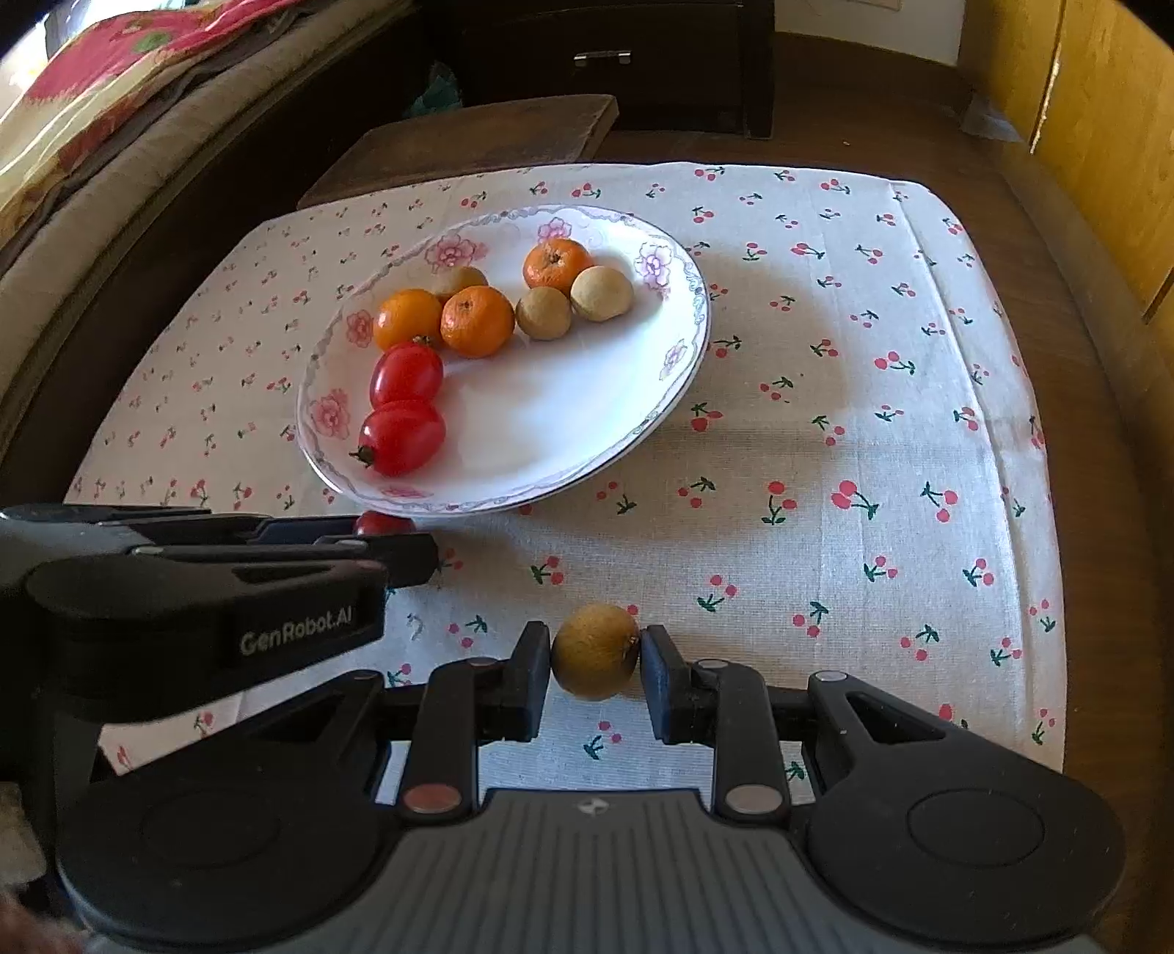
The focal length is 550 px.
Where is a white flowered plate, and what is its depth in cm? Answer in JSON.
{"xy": [536, 415], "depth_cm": 22.9}
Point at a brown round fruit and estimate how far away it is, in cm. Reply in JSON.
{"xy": [596, 643], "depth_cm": 13.6}
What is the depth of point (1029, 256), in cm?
58.3
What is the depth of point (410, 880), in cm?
4.3
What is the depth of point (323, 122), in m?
0.507
